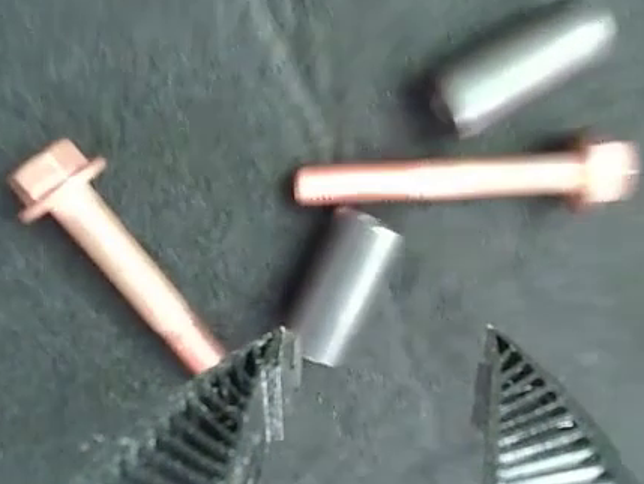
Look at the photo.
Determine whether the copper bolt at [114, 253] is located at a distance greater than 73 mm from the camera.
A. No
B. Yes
B

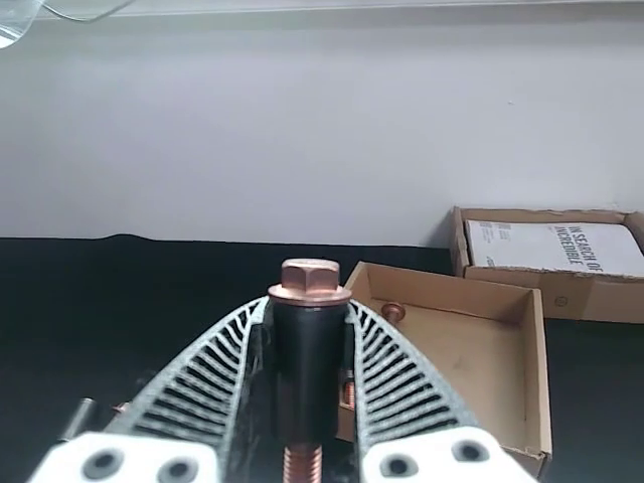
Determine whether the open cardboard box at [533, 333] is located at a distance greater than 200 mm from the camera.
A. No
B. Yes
B

